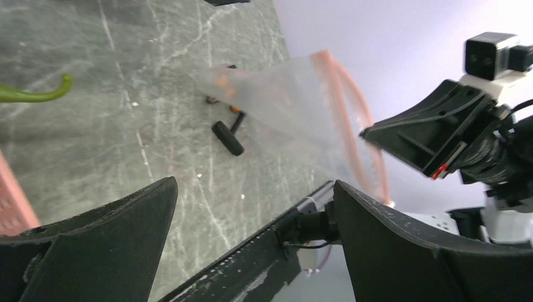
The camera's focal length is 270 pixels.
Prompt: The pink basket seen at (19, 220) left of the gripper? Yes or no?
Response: yes

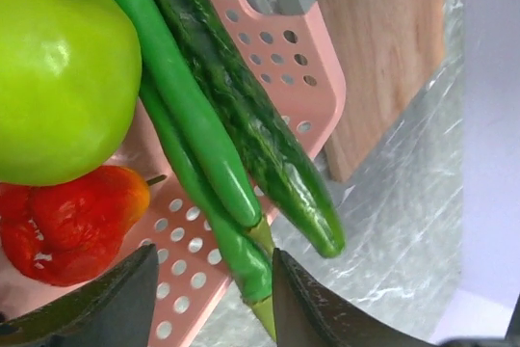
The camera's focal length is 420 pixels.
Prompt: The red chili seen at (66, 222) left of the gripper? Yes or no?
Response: yes

